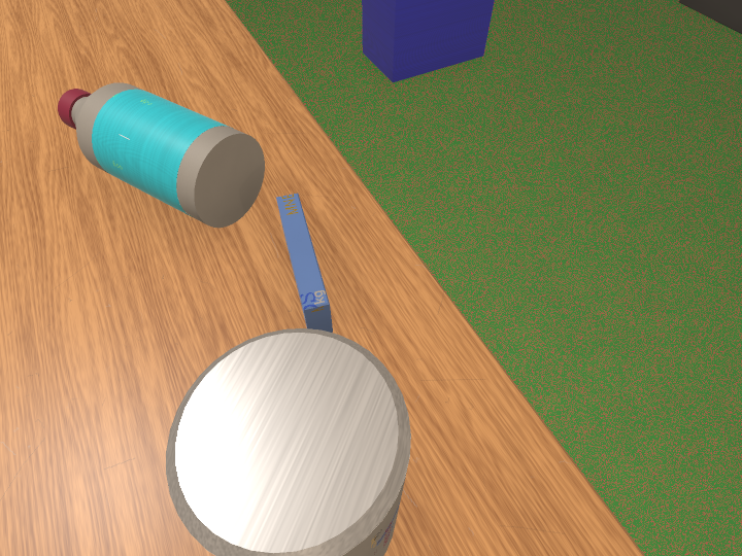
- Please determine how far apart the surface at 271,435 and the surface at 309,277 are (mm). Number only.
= 141
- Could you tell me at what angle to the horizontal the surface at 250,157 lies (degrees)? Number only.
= 90
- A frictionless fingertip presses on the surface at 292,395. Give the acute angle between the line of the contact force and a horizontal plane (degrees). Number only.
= 90
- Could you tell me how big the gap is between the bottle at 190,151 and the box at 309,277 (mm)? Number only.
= 32
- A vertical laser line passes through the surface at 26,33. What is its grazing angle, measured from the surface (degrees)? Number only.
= 90
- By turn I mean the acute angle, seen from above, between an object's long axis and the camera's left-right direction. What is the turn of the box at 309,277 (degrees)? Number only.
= 74
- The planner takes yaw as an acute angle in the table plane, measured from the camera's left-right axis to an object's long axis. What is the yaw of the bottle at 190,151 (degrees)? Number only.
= 32
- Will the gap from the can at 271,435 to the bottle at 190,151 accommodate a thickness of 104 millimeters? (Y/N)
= Y.
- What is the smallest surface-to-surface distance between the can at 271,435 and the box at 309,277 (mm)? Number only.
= 57
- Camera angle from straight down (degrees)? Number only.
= 37
